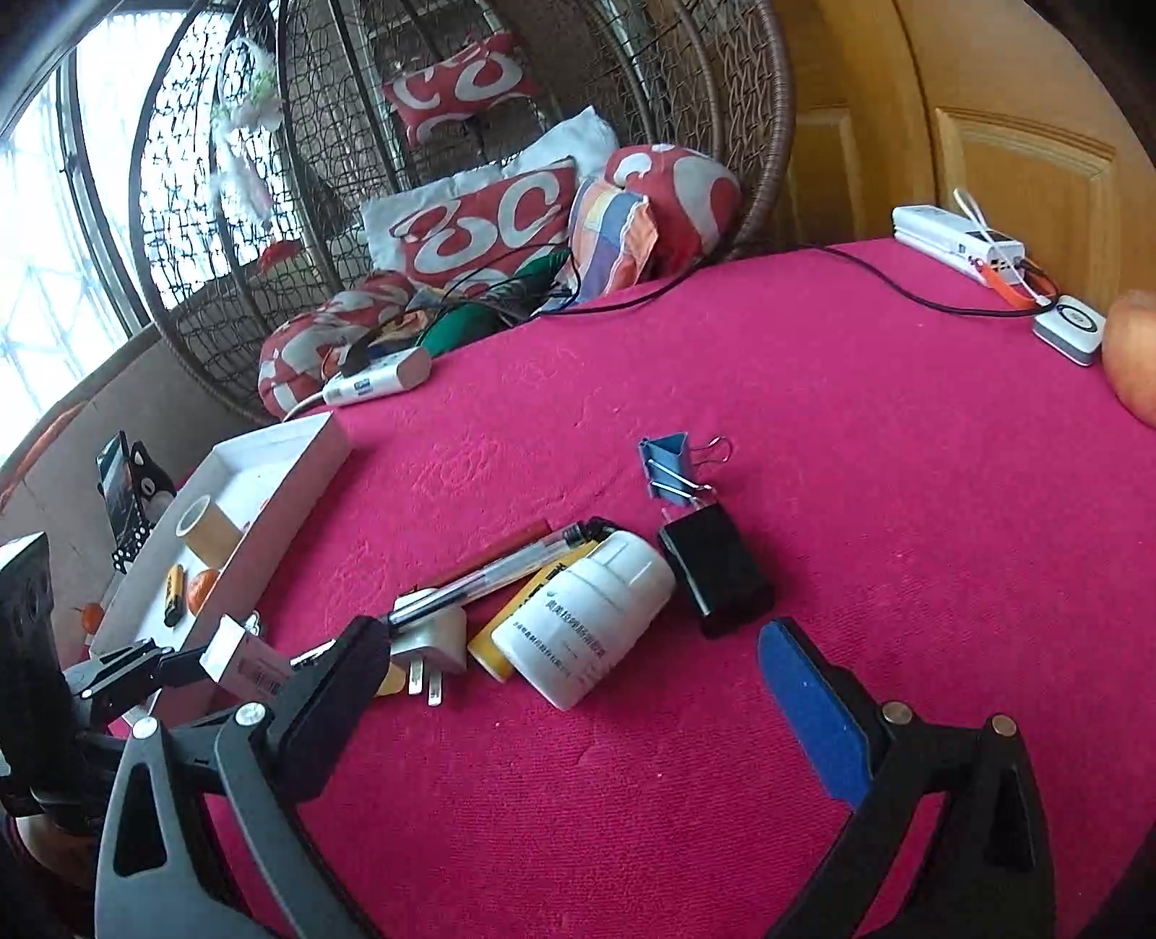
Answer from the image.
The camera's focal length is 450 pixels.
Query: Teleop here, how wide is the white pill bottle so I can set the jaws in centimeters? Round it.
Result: 3
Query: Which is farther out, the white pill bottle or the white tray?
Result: white tray
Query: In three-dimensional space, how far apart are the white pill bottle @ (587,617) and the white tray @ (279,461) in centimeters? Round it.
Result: 42
